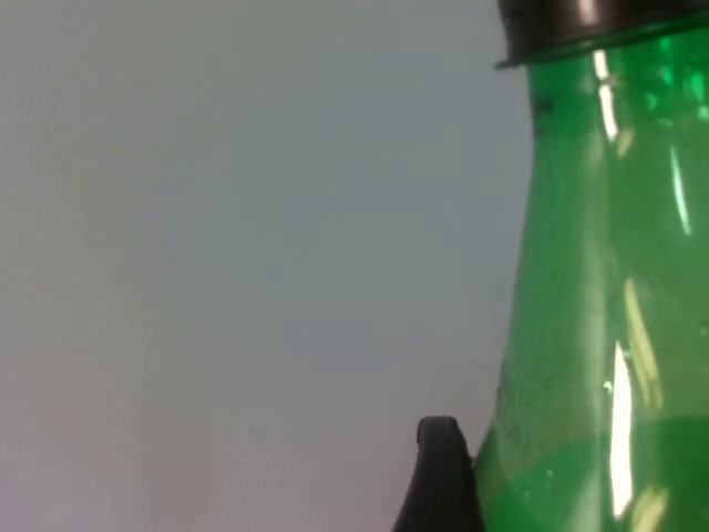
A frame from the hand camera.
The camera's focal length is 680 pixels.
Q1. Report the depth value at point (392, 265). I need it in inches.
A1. around 11.6 inches

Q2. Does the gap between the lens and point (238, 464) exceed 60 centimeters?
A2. no

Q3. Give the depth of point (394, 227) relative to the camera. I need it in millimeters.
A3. around 286 millimeters

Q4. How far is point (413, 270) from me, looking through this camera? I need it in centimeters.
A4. around 30.3 centimeters

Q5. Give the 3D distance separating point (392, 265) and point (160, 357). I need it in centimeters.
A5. around 10.4 centimeters

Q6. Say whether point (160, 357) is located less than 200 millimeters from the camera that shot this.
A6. no

